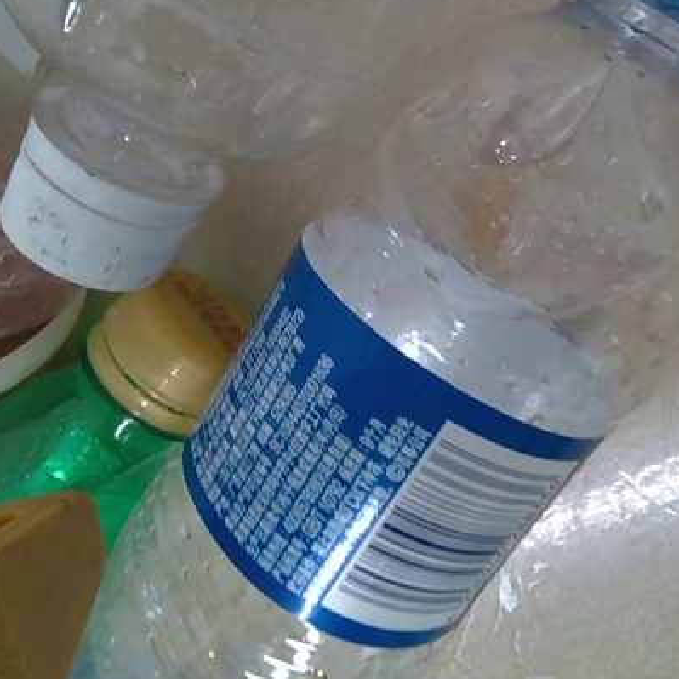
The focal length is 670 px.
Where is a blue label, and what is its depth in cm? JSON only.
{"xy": [368, 492], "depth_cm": 8.5}
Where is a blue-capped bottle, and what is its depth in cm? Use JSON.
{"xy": [322, 484], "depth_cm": 8.6}
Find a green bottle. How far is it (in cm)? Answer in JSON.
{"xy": [92, 427], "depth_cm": 12.2}
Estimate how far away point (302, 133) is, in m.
0.136
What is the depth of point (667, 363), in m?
0.130
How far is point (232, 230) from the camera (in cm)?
15.0
